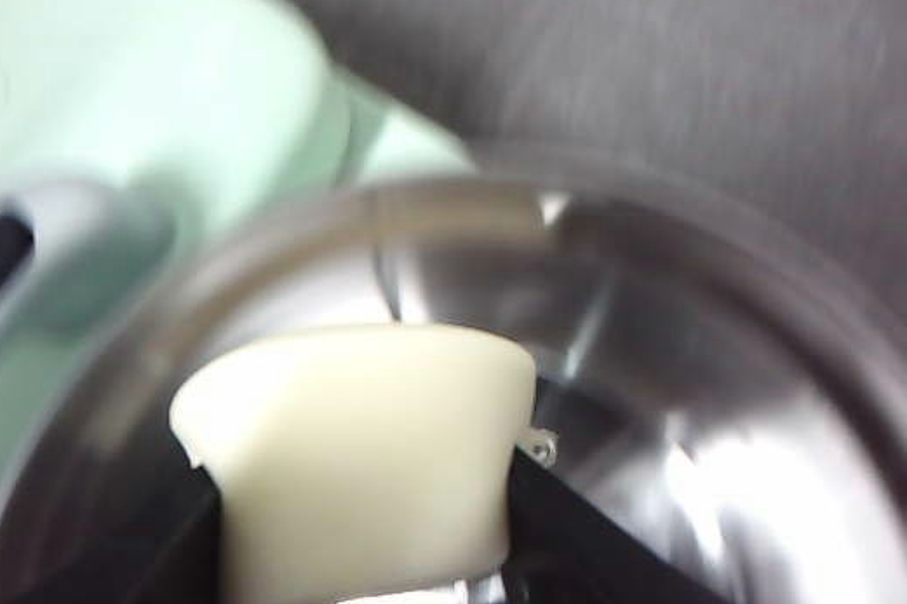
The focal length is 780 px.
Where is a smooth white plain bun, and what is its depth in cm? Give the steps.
Location: (350, 462)
Edge pixels: (219, 487), (530, 428)
Span in the image = sqrt((530 - 219)^2 + (487 - 428)^2) = 317 px
Real span ≈ 4.5 cm
Depth = focal length * real span / span in the image = 780 * 4.5 / 317 = 11.1 cm
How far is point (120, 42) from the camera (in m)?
0.200
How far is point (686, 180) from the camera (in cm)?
25.8
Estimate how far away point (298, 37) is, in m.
0.196
